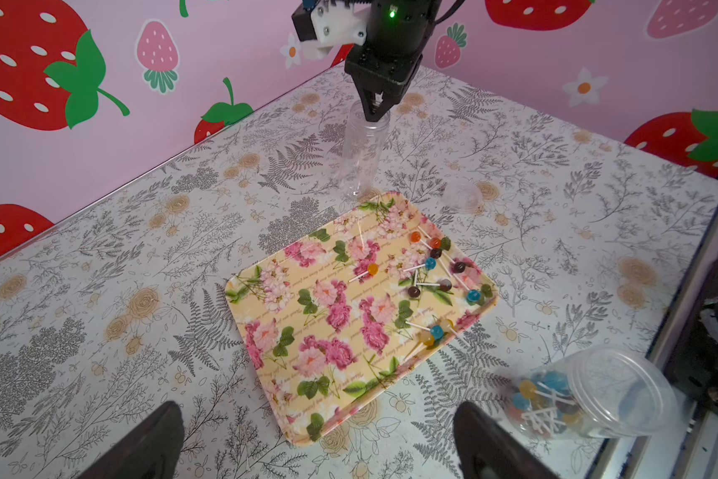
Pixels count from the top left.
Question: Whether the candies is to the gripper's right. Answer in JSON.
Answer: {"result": true}

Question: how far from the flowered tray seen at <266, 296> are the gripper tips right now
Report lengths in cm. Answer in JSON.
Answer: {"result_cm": 28.5}

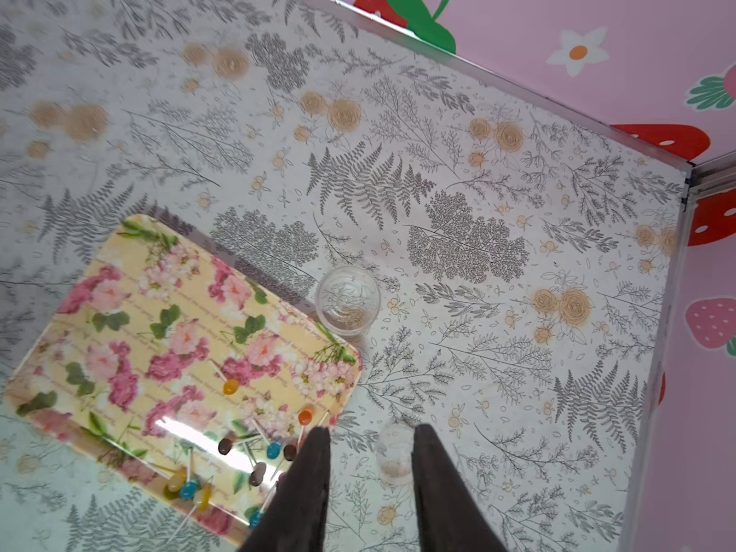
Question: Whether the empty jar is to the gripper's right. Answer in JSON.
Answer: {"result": false}

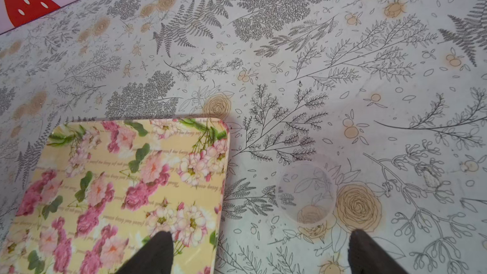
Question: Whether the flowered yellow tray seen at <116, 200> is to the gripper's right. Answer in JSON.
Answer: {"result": false}

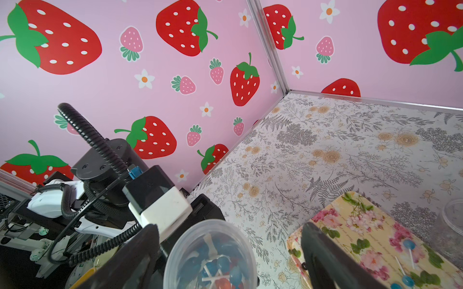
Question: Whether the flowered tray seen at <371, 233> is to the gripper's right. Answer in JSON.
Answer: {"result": true}

